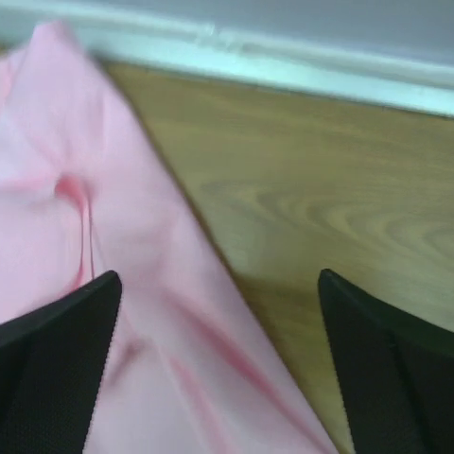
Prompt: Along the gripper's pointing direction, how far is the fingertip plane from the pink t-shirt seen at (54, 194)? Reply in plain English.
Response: Approximately 8 cm.

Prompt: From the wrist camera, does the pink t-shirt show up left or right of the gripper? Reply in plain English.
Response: The answer is left.

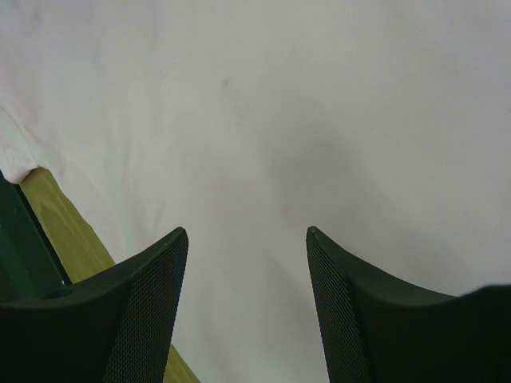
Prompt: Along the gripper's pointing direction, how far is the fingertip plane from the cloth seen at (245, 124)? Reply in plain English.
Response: Approximately 12 cm.

